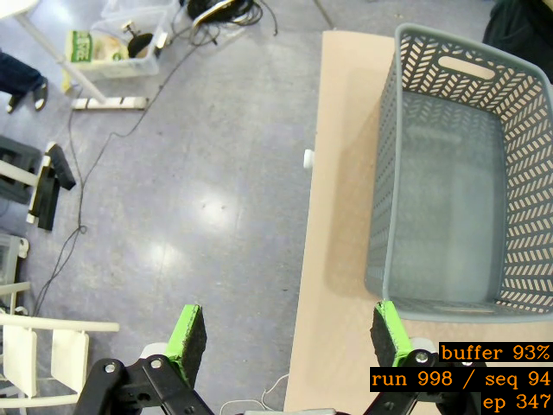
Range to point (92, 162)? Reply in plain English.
The camera is 139 centimetres from point (92, 162).

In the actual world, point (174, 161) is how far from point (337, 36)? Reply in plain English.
Estimated: 107 centimetres.

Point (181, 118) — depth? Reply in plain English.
It's roughly 138 centimetres from the lens.

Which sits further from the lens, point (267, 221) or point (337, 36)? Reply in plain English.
It would be point (267, 221).

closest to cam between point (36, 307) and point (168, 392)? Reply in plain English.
It's point (168, 392).

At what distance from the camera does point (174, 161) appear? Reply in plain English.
134 centimetres from the camera.

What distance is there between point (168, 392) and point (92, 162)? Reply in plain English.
162 centimetres or so.

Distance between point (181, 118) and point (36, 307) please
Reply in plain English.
roughly 127 centimetres

